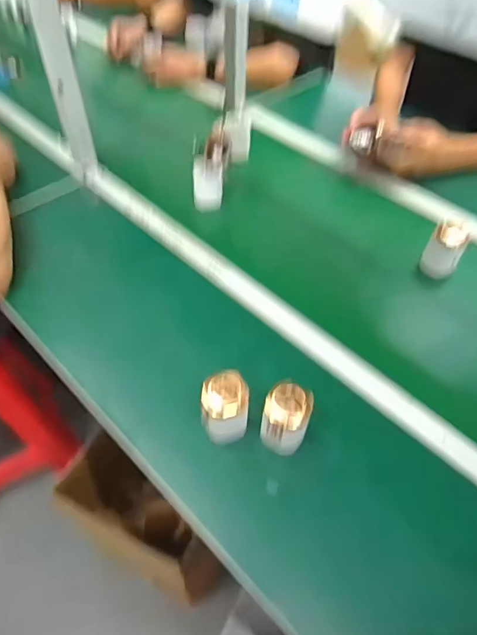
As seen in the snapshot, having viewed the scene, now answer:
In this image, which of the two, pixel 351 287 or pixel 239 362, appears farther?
pixel 351 287

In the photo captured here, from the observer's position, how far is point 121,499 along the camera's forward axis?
2.940ft

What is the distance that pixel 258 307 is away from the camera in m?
0.719

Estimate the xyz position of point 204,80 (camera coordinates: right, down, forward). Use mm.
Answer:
(-87, -592, 1199)

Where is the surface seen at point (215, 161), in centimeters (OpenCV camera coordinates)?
(-4.4, -29.2, 88.0)

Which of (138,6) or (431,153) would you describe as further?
(138,6)

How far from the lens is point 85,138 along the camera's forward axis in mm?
912

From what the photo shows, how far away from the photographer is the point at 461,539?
51.5cm

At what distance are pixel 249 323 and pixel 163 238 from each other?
25.6cm

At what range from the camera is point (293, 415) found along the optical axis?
1.695ft

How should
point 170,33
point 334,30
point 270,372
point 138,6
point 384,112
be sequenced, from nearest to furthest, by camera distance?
point 334,30 → point 270,372 → point 384,112 → point 170,33 → point 138,6

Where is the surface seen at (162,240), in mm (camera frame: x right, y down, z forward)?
(-141, -137, 830)

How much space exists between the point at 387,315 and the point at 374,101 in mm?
670

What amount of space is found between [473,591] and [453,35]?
578 mm

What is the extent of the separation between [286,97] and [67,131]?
23.89 inches

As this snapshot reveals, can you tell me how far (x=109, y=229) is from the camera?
2.860 feet

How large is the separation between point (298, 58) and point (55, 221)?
75.1cm

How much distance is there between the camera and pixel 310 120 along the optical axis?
1315 mm

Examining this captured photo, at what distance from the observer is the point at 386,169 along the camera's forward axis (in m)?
0.965

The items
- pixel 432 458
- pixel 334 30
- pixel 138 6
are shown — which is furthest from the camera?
pixel 138 6

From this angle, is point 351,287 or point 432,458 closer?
point 432,458

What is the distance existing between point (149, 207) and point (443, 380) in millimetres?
625

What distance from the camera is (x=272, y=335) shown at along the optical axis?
0.683 metres
